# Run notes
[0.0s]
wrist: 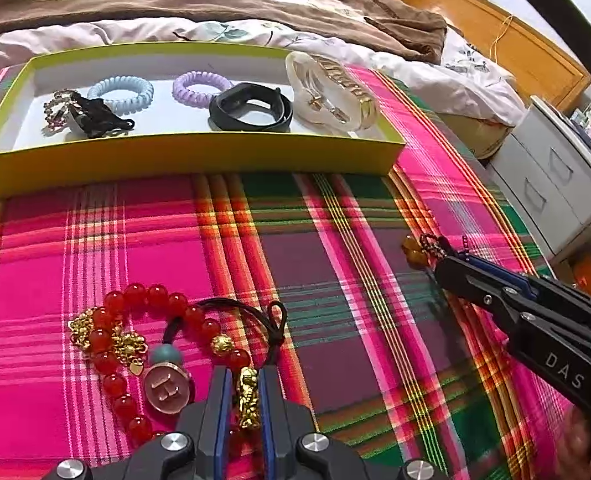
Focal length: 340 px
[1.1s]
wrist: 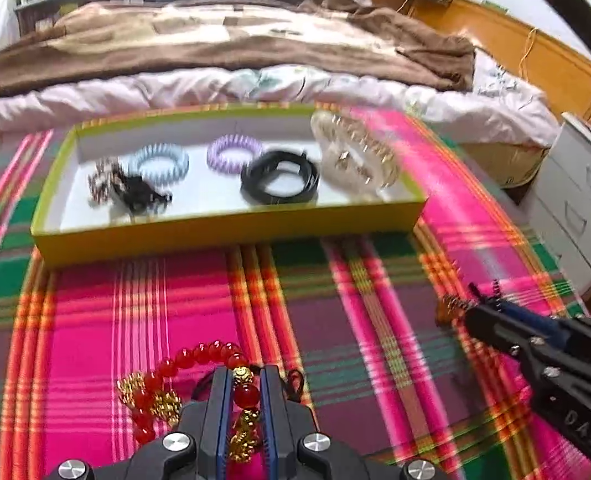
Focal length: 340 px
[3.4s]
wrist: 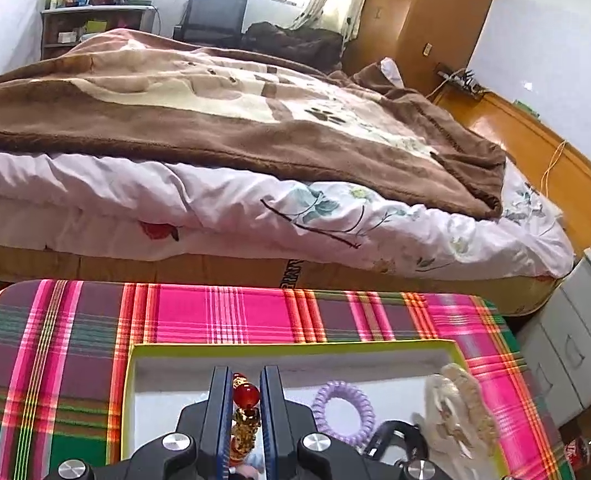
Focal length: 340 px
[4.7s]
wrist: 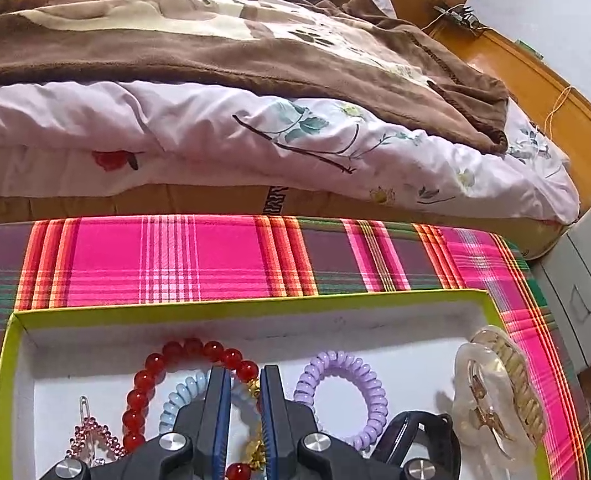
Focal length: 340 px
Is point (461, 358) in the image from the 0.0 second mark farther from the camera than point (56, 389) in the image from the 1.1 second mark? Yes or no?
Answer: yes
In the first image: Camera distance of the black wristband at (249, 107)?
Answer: about 26.0 cm
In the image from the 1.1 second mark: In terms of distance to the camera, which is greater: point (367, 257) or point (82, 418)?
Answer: point (367, 257)
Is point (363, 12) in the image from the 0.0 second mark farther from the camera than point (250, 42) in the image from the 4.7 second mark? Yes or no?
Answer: yes
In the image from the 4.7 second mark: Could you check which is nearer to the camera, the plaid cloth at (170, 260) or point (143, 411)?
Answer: point (143, 411)
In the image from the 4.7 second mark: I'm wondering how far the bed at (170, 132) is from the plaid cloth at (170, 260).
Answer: about 27.7 cm
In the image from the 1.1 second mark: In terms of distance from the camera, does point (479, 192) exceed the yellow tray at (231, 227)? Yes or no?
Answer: yes
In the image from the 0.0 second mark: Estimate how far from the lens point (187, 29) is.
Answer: about 51.8 cm
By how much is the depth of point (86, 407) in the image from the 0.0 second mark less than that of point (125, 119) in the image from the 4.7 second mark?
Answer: 27.4 cm
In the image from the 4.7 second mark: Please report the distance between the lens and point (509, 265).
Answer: about 32.1 cm
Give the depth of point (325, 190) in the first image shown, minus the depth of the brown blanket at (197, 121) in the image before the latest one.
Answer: -45.5 cm
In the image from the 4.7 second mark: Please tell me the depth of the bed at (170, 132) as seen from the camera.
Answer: about 39.8 cm
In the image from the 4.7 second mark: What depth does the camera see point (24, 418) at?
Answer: about 9.1 cm
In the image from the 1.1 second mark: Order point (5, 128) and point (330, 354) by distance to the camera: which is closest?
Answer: point (330, 354)
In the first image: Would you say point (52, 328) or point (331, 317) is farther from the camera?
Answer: point (331, 317)
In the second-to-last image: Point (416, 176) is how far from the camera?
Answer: about 91.3 cm
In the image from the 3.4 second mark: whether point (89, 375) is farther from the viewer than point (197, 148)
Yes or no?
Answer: no
